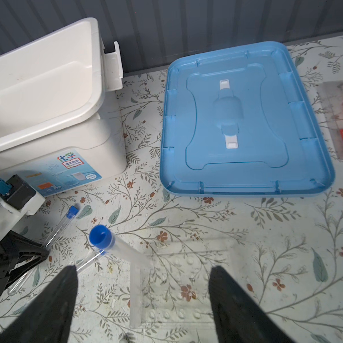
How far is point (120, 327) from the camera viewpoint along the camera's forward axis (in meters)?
0.25

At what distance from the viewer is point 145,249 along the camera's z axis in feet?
0.96

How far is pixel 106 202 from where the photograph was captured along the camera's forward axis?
33.8 cm

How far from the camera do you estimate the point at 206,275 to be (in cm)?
27.0

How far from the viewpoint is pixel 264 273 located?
0.27 metres

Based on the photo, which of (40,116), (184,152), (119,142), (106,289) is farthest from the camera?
(40,116)

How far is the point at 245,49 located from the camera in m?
0.45

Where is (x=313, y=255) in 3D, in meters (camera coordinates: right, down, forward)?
(0.171, 0.097, 0.268)

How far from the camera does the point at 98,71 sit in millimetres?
232

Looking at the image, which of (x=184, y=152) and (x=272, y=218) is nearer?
(x=272, y=218)

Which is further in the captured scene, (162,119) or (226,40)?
(226,40)

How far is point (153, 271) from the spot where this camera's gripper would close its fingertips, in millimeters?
204

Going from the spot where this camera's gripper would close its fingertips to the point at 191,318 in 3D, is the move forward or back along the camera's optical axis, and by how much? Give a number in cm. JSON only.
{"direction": "forward", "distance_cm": 15.5}

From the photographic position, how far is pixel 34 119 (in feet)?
1.33

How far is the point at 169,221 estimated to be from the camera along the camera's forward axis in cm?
30.9

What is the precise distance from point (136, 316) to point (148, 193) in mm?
166

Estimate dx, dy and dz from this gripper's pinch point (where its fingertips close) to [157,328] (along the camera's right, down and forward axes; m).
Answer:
(-0.004, 0.138, 0.154)

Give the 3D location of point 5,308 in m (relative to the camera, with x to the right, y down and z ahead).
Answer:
(-0.266, 0.206, 0.275)

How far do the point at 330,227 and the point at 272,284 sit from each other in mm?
103

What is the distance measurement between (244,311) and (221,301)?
1.8 centimetres

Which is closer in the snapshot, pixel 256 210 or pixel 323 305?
pixel 323 305

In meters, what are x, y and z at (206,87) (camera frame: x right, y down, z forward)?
(0.071, -0.169, 0.424)

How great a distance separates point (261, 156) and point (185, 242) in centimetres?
17.7

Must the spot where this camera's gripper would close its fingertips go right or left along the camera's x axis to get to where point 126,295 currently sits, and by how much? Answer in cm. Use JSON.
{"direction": "left", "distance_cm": 4.9}

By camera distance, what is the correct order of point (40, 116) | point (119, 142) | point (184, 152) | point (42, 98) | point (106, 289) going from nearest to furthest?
point (106, 289), point (119, 142), point (184, 152), point (42, 98), point (40, 116)

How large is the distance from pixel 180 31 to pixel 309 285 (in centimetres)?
50.2

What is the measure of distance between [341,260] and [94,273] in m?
0.32
